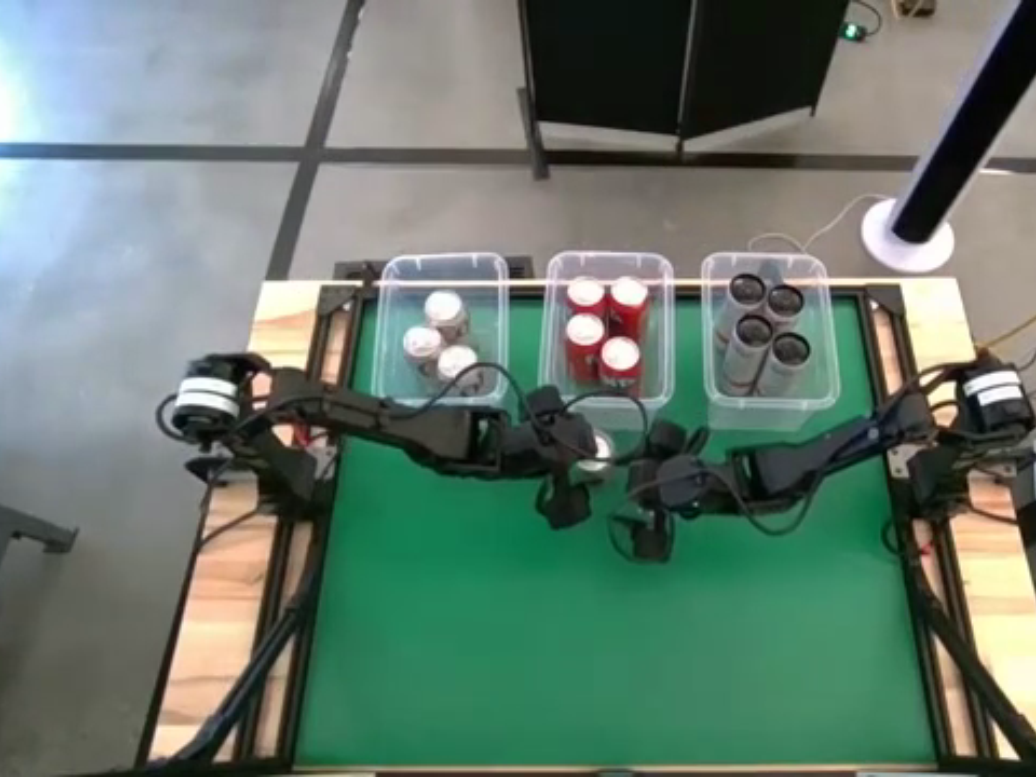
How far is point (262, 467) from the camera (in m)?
0.835
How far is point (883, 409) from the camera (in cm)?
71.0
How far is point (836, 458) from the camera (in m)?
0.743
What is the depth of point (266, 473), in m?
0.858
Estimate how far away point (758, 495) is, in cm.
80.3
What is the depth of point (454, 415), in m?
0.777
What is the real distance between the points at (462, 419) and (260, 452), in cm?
24.0
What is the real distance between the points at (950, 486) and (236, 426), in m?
0.835
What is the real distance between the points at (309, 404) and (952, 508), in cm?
80.1
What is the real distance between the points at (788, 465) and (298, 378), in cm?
53.5
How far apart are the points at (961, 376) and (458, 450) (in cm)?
54.2
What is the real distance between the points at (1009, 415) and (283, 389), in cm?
70.7
